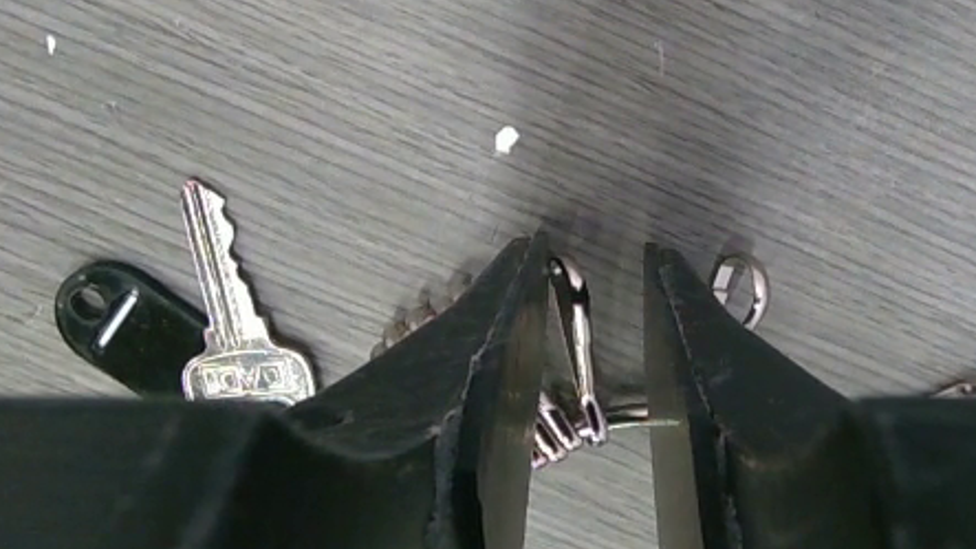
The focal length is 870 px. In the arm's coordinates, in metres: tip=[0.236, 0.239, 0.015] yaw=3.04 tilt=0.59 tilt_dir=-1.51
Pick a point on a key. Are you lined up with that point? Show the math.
Key: pixel (243, 362)
Spot straight below the gripper: (592, 260)
Gap right in the image: about -0.066 m
Gap up in the image: about -0.024 m
Image right, in the arm's axes = (cos(yaw), sin(yaw)) = (cos(3.04), sin(3.04)) = (-0.995, 0.101)
Image up, in the arm's axes = (-sin(yaw), cos(yaw)) = (-0.101, -0.995)
Move = gap right * image right + gap up * image up = -0.066 * (-0.995, 0.101) + (-0.024) * (-0.101, -0.995) = (0.068, 0.017) m
Target = tip + move = (0.236, 0.239) + (0.068, 0.017) = (0.304, 0.256) m
Distance to move = sqrt(0.068^2 + 0.017^2) = 0.070 m
Lined up (within 0.02 m)? 0.070 >= 0.02, so no
